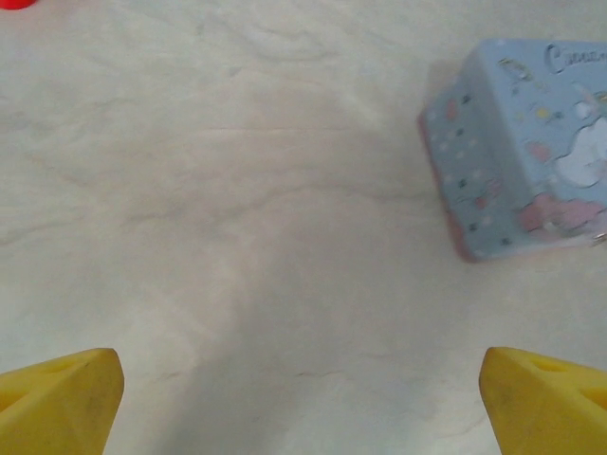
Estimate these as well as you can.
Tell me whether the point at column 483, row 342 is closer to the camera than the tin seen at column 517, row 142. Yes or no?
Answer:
no
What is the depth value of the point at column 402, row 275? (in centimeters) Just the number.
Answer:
24.6
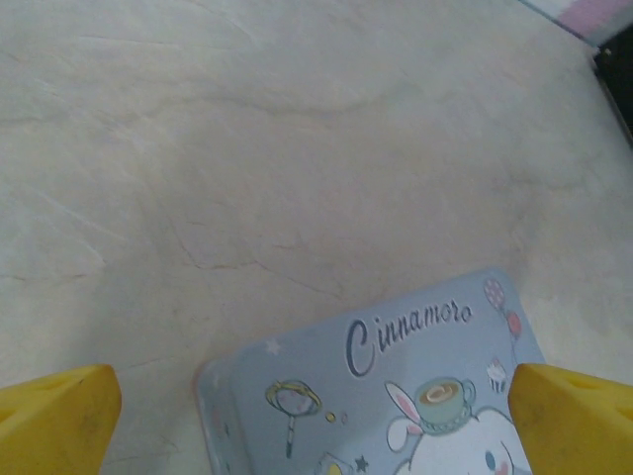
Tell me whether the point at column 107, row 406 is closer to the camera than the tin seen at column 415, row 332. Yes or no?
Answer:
yes
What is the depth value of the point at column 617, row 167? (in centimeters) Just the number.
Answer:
54.0
